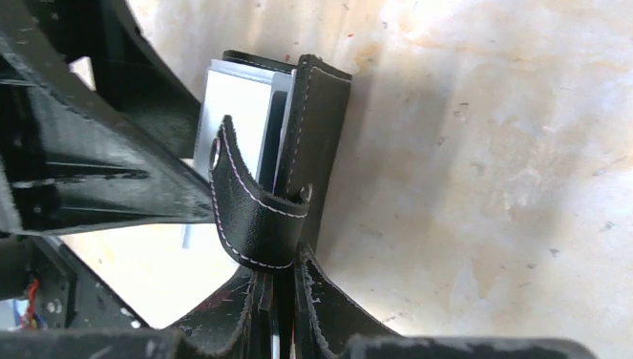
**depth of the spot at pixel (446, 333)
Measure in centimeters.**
I'd say 16.4 cm.

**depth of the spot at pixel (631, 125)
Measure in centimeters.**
I'd say 13.0 cm.

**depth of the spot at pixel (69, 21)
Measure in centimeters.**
I'd say 18.1 cm.

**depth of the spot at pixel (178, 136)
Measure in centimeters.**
I'd say 21.7 cm.

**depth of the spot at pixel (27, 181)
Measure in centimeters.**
I'd say 15.1 cm.

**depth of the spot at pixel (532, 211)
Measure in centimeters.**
I'd say 14.6 cm.

